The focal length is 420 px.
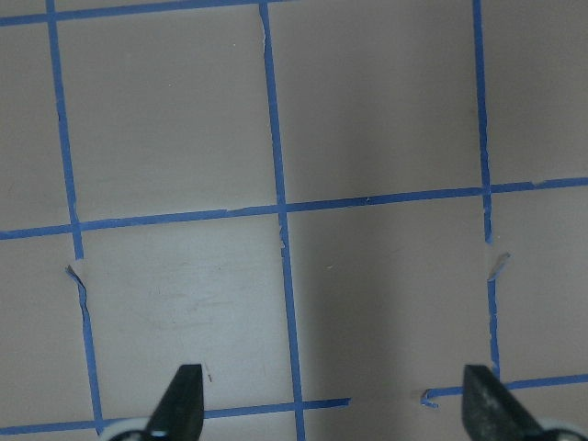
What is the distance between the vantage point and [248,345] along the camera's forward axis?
1.662 ft

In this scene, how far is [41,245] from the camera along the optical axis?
495mm

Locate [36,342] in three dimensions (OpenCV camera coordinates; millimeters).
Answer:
(-311, 146, 503)

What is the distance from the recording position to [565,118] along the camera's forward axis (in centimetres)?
49.2

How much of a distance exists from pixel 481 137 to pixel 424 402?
324 mm

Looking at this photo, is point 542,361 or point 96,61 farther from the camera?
point 542,361

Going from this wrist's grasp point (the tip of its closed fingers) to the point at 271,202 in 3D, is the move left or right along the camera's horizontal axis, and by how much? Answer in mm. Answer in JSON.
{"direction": "left", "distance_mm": 43}

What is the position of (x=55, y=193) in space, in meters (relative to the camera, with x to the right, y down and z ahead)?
(-0.281, -0.030, 0.491)

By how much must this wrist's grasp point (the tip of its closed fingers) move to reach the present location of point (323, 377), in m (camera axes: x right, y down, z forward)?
(0.019, 0.131, 0.350)

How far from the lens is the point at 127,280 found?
0.499 metres

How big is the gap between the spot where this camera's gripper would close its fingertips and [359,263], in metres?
0.346

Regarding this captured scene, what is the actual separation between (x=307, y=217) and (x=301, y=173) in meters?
0.052

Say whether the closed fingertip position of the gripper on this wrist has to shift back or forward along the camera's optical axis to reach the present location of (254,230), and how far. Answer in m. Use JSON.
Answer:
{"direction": "forward", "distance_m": 0.335}

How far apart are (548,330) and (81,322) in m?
0.558

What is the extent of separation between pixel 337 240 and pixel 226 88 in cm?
21.6

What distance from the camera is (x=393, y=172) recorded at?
19.46 inches

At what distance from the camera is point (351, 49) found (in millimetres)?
484

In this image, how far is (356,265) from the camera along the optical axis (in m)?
0.501

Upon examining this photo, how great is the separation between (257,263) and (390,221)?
163 mm

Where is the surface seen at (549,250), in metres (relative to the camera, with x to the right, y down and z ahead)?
(0.299, 0.036, 0.503)

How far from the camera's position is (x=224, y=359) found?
0.507 m

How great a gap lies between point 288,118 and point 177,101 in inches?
5.05

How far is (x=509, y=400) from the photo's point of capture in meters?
0.120

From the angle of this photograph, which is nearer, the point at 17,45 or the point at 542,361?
the point at 17,45

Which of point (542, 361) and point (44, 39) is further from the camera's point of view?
point (542, 361)
